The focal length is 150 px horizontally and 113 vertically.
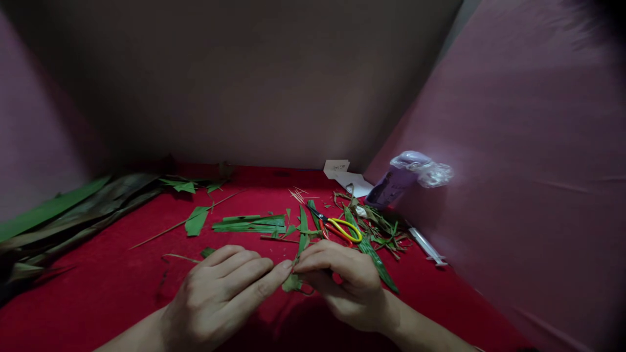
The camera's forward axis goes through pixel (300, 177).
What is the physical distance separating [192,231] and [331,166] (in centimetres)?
51.7

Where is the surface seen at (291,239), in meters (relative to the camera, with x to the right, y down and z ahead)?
(-0.018, 0.171, 0.317)

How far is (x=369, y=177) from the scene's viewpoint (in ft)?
1.966

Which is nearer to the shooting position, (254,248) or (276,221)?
(254,248)

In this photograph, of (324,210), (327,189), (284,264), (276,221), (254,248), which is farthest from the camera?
(327,189)

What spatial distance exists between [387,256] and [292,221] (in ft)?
0.723

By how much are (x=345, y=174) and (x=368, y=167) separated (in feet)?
0.312

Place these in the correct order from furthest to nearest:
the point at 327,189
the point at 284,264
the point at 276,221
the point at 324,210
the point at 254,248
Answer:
1. the point at 327,189
2. the point at 324,210
3. the point at 276,221
4. the point at 254,248
5. the point at 284,264

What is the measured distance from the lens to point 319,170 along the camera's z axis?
626mm

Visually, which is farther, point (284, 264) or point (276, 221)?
point (276, 221)

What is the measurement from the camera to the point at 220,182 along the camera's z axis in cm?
44.5

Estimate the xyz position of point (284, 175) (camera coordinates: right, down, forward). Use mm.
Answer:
(-58, -7, 552)

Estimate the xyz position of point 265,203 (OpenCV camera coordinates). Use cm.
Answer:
(-9.1, 9.4, 40.1)

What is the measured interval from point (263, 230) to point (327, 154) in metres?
0.443

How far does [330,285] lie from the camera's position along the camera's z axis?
0.156 metres

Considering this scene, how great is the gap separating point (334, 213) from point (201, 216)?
12.48 inches

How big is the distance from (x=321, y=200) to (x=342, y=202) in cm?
6.3

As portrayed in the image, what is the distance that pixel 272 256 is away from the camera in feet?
0.892

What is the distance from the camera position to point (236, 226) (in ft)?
1.057

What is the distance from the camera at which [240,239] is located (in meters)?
0.302

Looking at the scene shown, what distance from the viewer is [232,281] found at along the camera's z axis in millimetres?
130

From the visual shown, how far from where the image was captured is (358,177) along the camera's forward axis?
60.6cm
